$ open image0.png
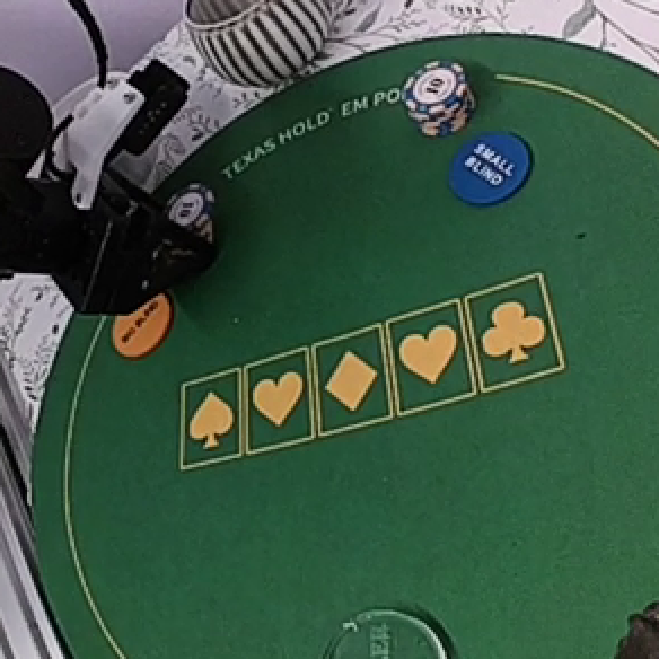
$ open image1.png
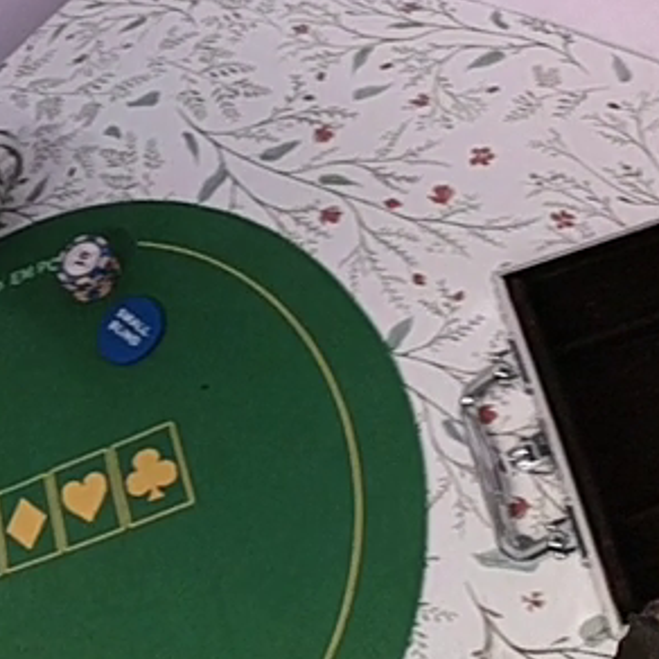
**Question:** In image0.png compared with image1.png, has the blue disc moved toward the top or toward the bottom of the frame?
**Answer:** toward the top

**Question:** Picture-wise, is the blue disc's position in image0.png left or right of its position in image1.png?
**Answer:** right

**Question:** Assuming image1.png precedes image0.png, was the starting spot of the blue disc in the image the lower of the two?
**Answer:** yes

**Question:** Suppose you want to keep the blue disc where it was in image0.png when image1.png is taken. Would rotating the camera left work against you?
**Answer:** no

